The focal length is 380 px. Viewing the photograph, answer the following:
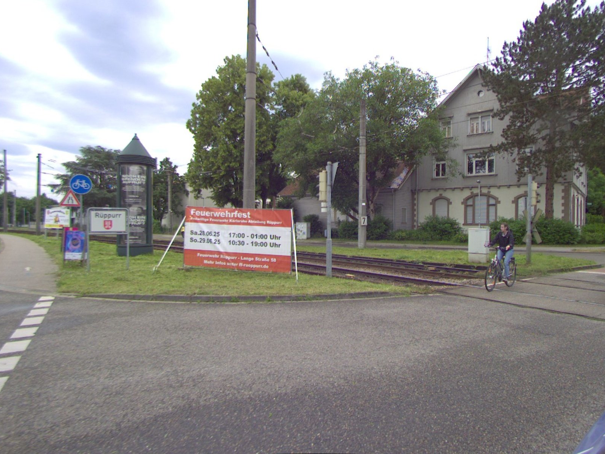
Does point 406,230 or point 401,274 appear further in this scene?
point 406,230

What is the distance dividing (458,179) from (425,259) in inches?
805

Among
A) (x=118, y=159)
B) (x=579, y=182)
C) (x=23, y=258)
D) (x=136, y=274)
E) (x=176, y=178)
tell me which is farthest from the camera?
(x=176, y=178)

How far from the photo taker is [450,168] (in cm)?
3419

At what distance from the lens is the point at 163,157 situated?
61.5 metres

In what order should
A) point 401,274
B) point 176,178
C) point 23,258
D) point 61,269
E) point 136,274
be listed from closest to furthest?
point 136,274 < point 61,269 < point 401,274 < point 23,258 < point 176,178

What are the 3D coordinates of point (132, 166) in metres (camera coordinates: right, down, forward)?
(-7.45, -2.58, 16.82)

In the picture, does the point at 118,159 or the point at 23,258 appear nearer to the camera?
the point at 23,258

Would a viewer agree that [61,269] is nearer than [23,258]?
Yes

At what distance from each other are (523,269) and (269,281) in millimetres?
9125

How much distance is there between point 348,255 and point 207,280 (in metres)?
10.9

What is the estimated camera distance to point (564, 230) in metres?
25.9

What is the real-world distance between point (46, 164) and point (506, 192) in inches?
1844

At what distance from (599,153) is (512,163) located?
391 inches

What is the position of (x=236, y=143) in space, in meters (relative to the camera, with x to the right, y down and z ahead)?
(-8.05, -9.85, 46.12)

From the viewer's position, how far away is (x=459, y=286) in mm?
9757

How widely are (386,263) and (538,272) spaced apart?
5853mm

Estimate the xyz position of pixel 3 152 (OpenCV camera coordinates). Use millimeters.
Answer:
(-40199, -9674, 52152)

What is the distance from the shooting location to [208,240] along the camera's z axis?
11.4 m

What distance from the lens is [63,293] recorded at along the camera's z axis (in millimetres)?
7754

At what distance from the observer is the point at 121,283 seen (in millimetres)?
8529

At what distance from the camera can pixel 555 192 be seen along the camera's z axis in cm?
2889

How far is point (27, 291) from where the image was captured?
7.94m
